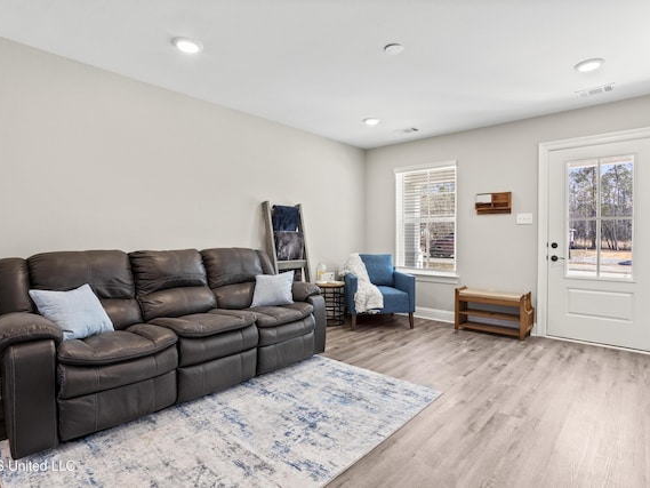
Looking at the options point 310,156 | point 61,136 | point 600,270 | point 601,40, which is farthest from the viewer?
point 310,156

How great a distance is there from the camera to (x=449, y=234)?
489 centimetres

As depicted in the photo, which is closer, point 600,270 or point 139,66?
point 139,66

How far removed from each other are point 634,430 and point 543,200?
8.38 ft

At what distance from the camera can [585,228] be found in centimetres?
374

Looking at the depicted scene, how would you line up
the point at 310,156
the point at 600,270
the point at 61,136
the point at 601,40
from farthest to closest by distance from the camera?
the point at 310,156
the point at 600,270
the point at 61,136
the point at 601,40

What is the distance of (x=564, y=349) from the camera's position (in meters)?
3.61

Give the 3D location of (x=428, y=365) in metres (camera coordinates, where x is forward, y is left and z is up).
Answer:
(3.21, -0.92, -1.07)

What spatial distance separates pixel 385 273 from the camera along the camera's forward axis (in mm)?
4937

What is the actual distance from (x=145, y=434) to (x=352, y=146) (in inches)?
176

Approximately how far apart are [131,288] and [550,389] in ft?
10.8

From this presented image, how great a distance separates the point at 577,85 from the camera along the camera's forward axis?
318cm

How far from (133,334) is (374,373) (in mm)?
1822

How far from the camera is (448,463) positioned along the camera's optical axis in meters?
1.84

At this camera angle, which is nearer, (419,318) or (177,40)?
(177,40)

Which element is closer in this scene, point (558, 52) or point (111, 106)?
point (558, 52)

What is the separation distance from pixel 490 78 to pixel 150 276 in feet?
10.8

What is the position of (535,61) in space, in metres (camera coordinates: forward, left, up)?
(2.77, -1.63, 1.41)

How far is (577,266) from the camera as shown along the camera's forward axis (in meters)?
3.82

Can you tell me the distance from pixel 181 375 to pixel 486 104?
3691 mm

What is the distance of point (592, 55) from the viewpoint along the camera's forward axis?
2.66 metres

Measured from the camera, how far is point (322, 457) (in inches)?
74.6

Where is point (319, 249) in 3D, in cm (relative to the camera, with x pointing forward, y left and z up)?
(498, 7, -8)
